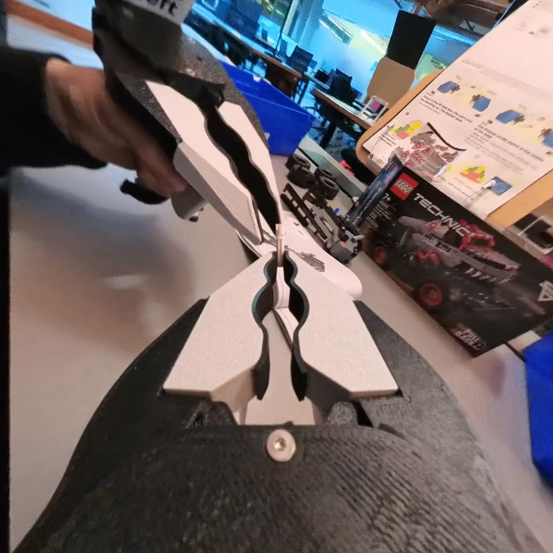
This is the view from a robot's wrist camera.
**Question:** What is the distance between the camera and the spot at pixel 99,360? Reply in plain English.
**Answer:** I'd say 15.8 cm.

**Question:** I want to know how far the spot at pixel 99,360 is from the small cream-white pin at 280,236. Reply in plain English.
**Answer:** About 13.9 cm, straight-line.

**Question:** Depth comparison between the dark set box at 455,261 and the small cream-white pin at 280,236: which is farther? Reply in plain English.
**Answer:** Farther: the dark set box

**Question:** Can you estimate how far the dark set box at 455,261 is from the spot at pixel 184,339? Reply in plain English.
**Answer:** It's about 38.0 cm.

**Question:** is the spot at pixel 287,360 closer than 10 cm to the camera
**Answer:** No.

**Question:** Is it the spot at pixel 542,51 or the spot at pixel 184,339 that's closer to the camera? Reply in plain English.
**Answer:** That's the spot at pixel 184,339.

